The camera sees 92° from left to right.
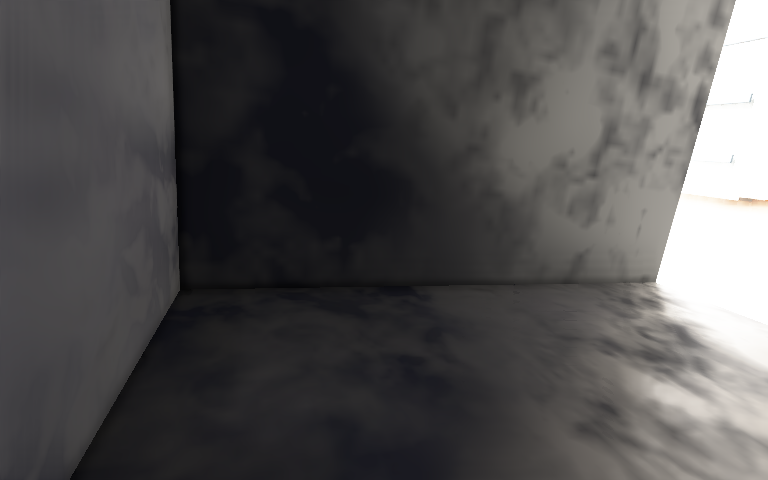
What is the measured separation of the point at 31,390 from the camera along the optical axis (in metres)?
0.08

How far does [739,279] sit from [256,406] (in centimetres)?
137.8

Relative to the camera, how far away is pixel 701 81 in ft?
0.97

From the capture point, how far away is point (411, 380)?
0.518 ft

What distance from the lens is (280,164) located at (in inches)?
8.73

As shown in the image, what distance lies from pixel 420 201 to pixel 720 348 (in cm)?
19.5

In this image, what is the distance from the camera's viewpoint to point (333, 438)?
4.83 inches

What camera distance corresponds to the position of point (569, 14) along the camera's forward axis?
0.25 metres

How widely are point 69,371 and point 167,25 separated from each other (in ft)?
0.54

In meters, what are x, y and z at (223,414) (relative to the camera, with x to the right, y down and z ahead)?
(-0.055, 0.060, 0.128)

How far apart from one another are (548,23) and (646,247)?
205 millimetres

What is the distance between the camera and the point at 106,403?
0.12 meters

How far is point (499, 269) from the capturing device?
0.29 m

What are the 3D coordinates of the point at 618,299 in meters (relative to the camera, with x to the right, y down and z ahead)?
(0.177, 0.045, 0.283)

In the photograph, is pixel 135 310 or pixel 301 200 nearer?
pixel 135 310

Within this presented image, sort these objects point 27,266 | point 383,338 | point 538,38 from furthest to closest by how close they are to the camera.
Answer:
1. point 538,38
2. point 383,338
3. point 27,266

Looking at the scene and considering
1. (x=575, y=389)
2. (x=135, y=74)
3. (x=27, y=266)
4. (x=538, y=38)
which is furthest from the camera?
(x=538, y=38)

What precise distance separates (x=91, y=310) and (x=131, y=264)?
35 millimetres

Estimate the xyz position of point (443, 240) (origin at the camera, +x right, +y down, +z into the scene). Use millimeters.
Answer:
(42, 0, 266)

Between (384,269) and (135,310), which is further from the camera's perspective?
(384,269)

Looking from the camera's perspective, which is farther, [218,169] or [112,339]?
[218,169]

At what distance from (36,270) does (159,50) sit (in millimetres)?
131

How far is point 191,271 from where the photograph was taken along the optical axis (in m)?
0.22
